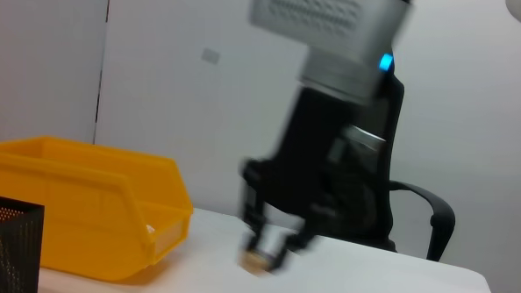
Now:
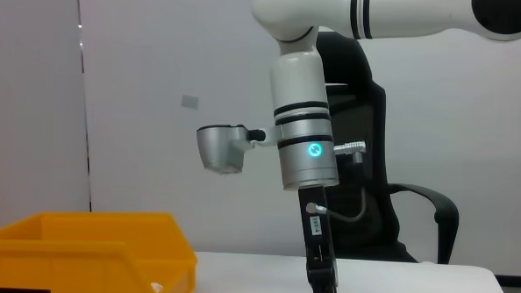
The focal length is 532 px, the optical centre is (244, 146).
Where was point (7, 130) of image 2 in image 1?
[23, 48]
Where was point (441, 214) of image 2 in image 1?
[438, 218]
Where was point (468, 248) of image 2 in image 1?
[456, 259]
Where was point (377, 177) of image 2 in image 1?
[380, 172]
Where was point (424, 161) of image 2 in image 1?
[428, 166]
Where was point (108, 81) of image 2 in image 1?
[132, 20]
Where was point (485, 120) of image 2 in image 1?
[498, 135]
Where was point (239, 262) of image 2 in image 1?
[232, 224]
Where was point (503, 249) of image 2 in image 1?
[491, 266]
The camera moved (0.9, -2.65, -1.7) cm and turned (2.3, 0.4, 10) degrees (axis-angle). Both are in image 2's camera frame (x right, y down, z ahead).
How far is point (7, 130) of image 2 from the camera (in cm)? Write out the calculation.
In image 1: (23, 48)
Lens distortion: small
Corrected for the turn = (23, 48) rotated by (-2.3, -0.4, -10) degrees = (8, 110)
Disparity in y = 110 - 130 = -20 px
Pixels from centre = 110 - 146 = -36 px
Depth = (focal length * move down - pixels from centre * move ahead) / disparity = (532 * (-2.65) - (-36) * (-1.7)) / (-20) = (-1409.8 - 61.2) / (-20) = -1471 / (-20) = 73.5 cm
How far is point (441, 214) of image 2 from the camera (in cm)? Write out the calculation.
In image 1: (438, 218)
Lens distortion: small
Corrected for the turn = (438, 218) rotated by (-2.3, -0.4, -10) degrees = (446, 205)
Disparity in y = 205 - 214 = -9 px, too small to triangulate
Depth by eye ≈ 153.9 cm
